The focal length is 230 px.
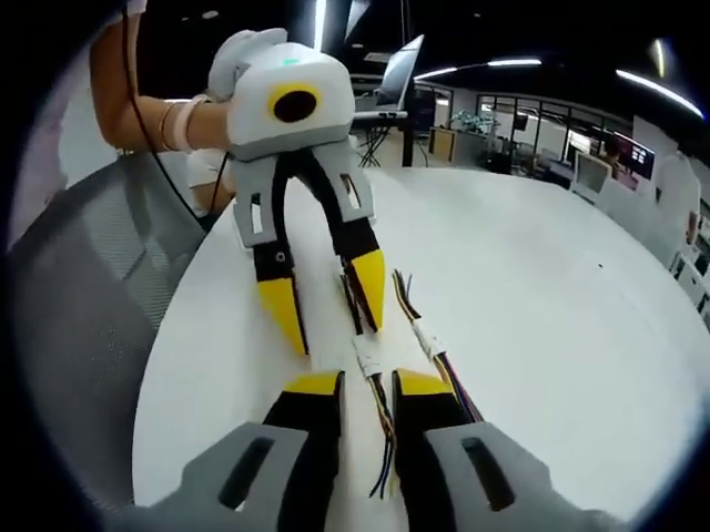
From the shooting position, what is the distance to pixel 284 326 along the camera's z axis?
132 millimetres

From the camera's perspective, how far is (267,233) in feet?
0.436

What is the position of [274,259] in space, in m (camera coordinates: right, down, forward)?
(-0.052, -0.005, 0.132)

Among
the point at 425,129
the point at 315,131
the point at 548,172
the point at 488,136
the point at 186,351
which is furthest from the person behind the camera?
the point at 425,129

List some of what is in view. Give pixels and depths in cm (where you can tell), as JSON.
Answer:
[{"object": "laptop", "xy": [399, 72], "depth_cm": 50.1}, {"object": "grey mesh chair", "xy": [89, 288]}]

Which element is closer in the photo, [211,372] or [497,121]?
[211,372]

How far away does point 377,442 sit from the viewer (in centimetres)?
10.5

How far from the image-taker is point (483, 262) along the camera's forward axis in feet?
0.797

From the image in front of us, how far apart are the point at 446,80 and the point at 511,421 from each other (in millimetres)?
6977

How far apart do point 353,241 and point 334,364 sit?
83mm

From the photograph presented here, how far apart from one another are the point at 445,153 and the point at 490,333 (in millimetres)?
5148

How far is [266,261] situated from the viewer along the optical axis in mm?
133

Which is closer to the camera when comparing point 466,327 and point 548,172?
point 466,327

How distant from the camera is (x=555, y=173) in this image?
2.930 m

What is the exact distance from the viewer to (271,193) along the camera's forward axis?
13.5 cm

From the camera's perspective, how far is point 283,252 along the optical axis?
0.133 meters

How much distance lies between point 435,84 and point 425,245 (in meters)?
6.662

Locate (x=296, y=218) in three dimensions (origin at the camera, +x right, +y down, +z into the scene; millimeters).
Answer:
(-97, -73, 329)
